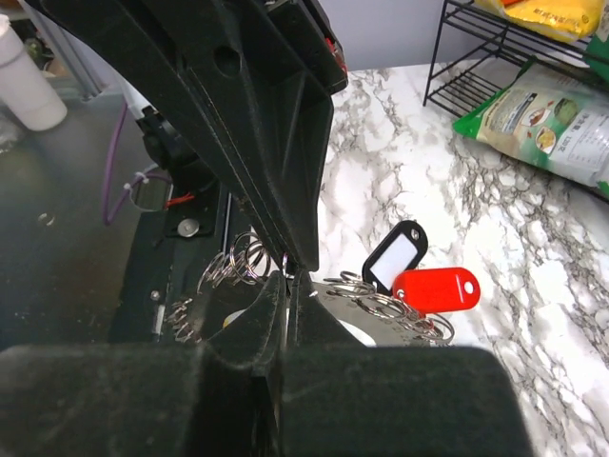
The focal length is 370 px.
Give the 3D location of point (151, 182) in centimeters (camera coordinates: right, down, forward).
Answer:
(-24.0, -7.5, 57.7)

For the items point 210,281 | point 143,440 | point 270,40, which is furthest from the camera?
point 210,281

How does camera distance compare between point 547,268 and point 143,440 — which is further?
point 547,268

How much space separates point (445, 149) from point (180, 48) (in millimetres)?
515

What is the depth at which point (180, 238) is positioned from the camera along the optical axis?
508mm

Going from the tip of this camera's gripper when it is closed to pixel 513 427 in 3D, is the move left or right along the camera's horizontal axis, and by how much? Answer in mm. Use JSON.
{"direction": "right", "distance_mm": 22}

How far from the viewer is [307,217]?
0.495 feet

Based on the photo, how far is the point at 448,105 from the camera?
2.000 feet

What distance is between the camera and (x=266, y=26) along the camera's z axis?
130 mm

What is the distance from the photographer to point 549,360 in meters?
0.381

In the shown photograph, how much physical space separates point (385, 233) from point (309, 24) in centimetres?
37.3

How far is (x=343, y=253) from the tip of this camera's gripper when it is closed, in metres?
0.331

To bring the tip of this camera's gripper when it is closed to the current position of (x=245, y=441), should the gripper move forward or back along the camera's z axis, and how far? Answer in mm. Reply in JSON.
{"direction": "back", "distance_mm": 92}

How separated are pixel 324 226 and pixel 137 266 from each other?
0.252m

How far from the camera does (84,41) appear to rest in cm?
11.5

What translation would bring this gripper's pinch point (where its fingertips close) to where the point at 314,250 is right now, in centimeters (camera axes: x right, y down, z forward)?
(0.9, -1.2, 0.1)

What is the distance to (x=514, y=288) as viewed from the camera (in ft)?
1.403

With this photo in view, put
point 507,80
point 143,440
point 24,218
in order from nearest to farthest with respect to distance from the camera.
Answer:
point 143,440, point 24,218, point 507,80

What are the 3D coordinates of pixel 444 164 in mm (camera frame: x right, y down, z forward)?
(201, -97, 544)

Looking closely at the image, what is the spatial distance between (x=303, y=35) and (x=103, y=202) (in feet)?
1.701

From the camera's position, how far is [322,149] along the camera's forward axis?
16.4cm

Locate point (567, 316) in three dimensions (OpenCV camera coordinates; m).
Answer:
(0.285, 0.094, 0.405)

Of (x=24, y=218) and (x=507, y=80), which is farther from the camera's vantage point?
(x=507, y=80)

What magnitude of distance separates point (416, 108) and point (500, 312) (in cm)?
36.1

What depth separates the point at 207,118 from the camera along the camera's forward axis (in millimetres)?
127

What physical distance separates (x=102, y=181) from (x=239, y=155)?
0.549 meters

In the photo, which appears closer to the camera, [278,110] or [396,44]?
[278,110]
